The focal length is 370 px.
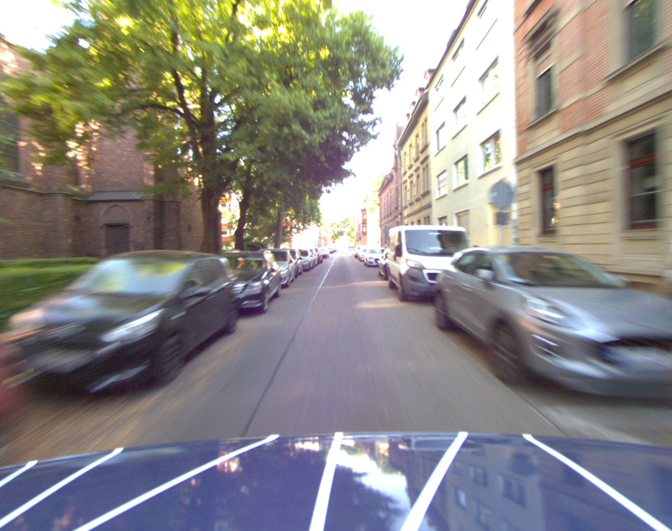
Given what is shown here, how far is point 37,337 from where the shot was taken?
3.84 m

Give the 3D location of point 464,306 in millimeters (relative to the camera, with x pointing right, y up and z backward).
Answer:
(1823, -567, -5187)

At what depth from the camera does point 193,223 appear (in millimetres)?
33245

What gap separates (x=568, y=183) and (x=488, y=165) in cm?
627

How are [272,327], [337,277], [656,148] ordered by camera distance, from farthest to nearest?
[337,277] > [656,148] > [272,327]

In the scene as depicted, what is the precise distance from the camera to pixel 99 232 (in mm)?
26461

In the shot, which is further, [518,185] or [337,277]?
[337,277]

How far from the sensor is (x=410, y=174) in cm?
3229

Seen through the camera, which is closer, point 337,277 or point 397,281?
point 397,281

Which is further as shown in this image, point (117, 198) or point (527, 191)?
point (117, 198)

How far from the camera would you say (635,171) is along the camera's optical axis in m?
7.84

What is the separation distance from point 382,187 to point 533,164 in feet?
154

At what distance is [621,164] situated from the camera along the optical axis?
7.98 metres

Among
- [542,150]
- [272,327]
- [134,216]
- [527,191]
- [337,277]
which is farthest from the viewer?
[134,216]

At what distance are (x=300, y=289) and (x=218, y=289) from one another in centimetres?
810

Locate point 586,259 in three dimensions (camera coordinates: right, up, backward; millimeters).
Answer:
(6284, 154, -9097)

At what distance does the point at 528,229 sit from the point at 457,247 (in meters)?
2.79

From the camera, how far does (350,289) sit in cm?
1347

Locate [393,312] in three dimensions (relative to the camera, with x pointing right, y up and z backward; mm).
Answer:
(1439, -1148, -9058)

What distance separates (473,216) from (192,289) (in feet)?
47.8

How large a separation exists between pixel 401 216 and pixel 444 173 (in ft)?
51.4

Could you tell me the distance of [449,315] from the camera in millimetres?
5995

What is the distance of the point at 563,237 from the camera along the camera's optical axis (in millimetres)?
9990
